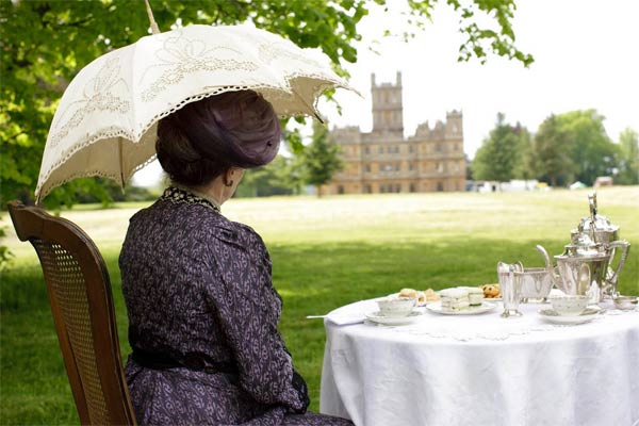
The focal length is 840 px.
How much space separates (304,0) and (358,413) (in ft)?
14.4

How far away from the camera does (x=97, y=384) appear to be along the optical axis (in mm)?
1991

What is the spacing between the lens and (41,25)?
7547mm

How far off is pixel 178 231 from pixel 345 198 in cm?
6375

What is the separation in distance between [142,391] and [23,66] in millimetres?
7279

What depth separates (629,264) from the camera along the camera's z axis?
593 inches

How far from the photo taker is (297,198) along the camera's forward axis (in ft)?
224

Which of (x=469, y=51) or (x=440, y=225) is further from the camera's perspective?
(x=440, y=225)

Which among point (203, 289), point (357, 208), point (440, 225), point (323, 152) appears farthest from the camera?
point (323, 152)

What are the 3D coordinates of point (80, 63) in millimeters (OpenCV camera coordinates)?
(-2015, -1261, 7086)

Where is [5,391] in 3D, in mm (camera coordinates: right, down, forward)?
(-2251, 1281, 6035)

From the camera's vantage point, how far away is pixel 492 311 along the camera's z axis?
2.72 meters

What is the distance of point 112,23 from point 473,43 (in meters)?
3.86

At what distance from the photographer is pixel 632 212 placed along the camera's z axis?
34.8m

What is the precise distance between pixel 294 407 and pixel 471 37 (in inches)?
272

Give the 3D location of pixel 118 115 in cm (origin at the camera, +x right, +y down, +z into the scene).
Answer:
(-50, -24, 208)

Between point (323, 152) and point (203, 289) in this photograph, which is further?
point (323, 152)

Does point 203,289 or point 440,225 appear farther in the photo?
point 440,225

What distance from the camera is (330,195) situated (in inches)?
2864

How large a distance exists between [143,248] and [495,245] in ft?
61.0

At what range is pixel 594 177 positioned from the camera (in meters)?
77.5

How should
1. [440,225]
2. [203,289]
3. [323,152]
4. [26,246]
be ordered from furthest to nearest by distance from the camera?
[323,152], [440,225], [26,246], [203,289]

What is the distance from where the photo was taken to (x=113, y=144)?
2891 mm
